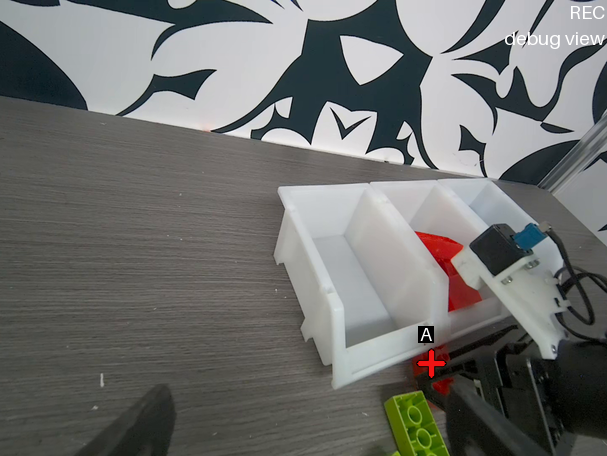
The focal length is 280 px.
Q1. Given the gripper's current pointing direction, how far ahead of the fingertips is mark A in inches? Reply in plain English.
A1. Ignoring sideways offset, mark A is ahead of the fingertips along the gripper's axis by 5.2 inches.

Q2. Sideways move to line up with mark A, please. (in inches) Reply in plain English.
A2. The arm's lateral step to align the jaws with mark A is 4.9 inches right.

